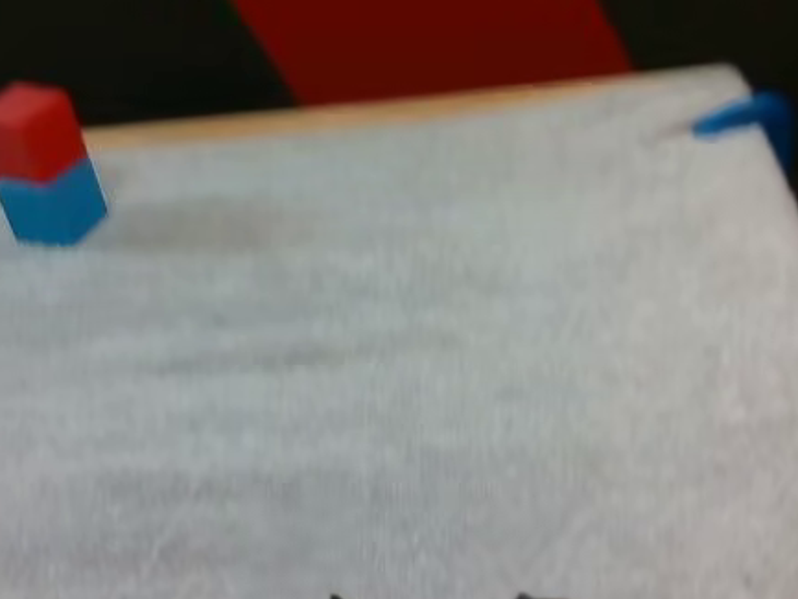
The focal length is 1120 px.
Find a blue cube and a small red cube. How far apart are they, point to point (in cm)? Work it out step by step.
Blue cube: pixel (50, 212), depth ≈ 63.1 cm
Small red cube: pixel (26, 129), depth ≈ 60.4 cm
Offset across the image ≈ 4.1 cm
Depth offset = 63.1 - 60.4 = 2.7 cm
Total distance = sqrt(offset across the image^2 + depth offset^2) = sqrt(4.1^2 + 2.7^2) = 4.9 cm
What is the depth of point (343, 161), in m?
0.685
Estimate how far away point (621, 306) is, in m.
0.548
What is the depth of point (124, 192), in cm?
68.9
